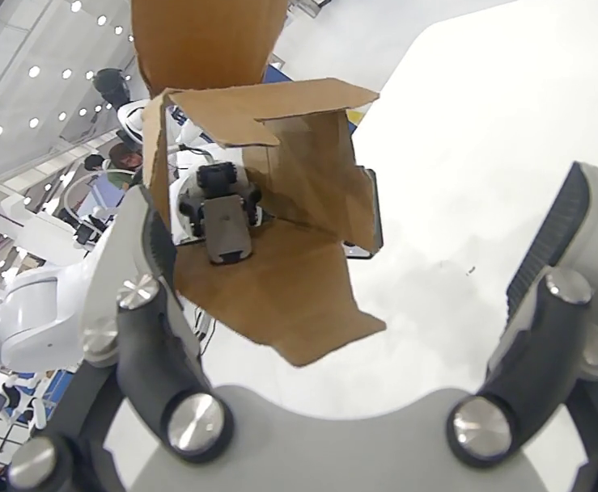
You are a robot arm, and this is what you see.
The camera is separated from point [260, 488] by 0.058 m.
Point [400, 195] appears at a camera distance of 0.546 m.
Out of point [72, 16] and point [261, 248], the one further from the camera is point [72, 16].
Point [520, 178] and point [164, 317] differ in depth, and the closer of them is point [164, 317].
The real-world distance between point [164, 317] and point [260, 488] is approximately 0.041 m.
